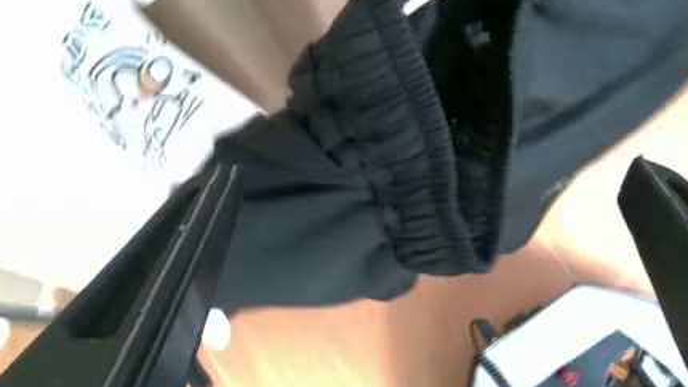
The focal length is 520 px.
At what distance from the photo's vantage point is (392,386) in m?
1.223

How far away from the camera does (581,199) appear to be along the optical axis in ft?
4.101

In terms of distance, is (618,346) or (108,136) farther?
(618,346)

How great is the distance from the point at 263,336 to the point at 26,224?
994 millimetres

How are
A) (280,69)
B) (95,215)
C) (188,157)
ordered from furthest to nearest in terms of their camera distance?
1. (280,69)
2. (188,157)
3. (95,215)

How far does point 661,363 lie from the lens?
0.916 metres

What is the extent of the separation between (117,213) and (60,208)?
69mm

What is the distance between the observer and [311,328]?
1.311 meters

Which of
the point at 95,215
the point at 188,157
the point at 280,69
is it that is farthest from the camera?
the point at 280,69

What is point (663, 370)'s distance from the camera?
0.940m

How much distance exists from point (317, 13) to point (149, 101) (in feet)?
1.587

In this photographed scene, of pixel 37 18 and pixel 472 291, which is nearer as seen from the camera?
pixel 37 18

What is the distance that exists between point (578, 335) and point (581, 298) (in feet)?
0.230

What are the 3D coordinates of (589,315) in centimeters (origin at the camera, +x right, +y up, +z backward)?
(47.1, -23.4, -94.9)

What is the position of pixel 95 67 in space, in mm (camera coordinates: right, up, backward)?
(-275, 140, -607)

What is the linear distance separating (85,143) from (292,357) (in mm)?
921

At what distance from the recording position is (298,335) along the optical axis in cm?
131.5

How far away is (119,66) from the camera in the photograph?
63.9cm

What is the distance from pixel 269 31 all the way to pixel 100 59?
50.8 cm

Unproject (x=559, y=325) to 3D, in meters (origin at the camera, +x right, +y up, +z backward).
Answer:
(0.414, -0.254, -0.958)

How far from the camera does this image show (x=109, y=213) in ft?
1.623

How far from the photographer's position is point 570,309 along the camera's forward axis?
3.143 ft
